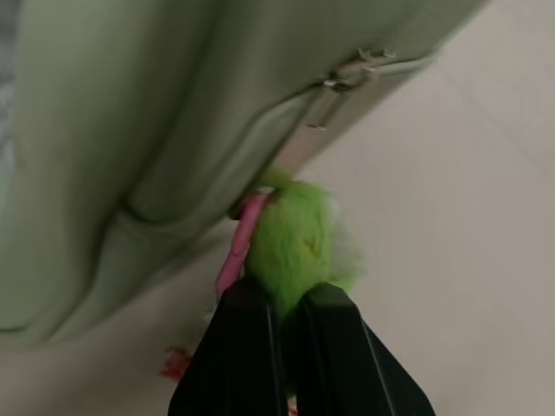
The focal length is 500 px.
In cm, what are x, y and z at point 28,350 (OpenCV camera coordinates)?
(-5.7, 3.3, 10.9)

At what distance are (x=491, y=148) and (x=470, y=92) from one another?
0.03m

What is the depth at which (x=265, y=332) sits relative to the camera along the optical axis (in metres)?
0.07

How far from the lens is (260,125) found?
78mm

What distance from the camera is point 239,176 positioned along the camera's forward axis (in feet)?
0.28

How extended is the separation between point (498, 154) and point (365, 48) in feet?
0.68

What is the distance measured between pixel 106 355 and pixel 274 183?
2.23 inches

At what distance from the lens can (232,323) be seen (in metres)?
0.07

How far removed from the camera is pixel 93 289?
108 millimetres

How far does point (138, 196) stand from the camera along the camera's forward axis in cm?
8.5

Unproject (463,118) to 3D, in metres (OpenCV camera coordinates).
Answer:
(0.090, -0.043, 0.258)

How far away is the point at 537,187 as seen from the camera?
265 mm

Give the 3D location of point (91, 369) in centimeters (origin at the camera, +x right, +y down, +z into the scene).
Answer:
(-4.2, 3.6, 10.7)

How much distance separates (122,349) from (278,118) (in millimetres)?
63

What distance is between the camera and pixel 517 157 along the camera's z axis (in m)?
0.27

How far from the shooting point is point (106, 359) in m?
0.11
